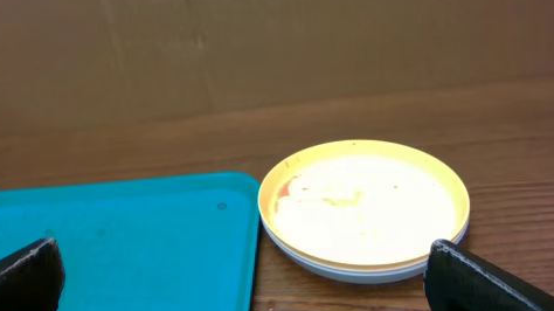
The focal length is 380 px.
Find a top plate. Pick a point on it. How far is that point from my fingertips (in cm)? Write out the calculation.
Where the fingertips would meet: at (241, 259), depth ≈ 9.5 cm
Top plate: at (365, 202), depth ≈ 36.5 cm
Forward = object depth − fingertip depth = 36.5 − 9.5 = 27.0 cm
Right of the fingertips ≈ 11.9 cm
Down from the fingertips ≈ 4.5 cm
Distance = √(forward² + right² + down²) = √(27.0² + 11.9² + 4.5²) = 29.8 cm
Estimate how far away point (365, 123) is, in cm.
52.8
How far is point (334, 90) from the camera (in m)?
0.619
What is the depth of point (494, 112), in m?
0.487
